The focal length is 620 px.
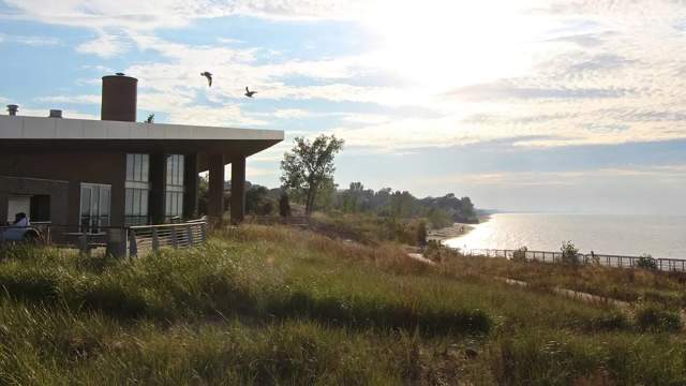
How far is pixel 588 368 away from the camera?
7391 millimetres

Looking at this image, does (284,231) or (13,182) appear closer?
(13,182)

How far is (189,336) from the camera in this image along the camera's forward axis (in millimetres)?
7812

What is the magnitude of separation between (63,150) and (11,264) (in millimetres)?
13052

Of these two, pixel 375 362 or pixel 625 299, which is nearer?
pixel 375 362

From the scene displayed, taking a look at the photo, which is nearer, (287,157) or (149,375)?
(149,375)

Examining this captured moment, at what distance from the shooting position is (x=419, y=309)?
10.4 meters

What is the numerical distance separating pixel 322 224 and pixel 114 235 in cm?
3156

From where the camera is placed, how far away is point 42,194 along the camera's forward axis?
2383 cm

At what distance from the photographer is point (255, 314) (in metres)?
10.0

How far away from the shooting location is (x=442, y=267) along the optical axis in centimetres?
1978

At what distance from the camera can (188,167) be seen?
36375 millimetres

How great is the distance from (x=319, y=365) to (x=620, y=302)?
1202cm

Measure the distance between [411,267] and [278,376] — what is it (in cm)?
1149

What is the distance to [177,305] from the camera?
10547 mm

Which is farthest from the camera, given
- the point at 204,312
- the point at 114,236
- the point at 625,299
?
the point at 625,299

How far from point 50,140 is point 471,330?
15.1 m

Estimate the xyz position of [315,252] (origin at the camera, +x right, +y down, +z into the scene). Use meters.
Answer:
(-0.86, 1.88, 19.59)

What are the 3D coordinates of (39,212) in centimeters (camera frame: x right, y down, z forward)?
(-1182, 77, 2412)

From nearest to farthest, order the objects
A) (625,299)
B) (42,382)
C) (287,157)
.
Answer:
(42,382), (625,299), (287,157)

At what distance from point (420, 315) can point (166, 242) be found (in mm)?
10300

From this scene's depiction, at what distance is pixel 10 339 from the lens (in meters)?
7.89

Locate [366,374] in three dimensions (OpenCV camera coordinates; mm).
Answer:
(246, 1940, 6621)
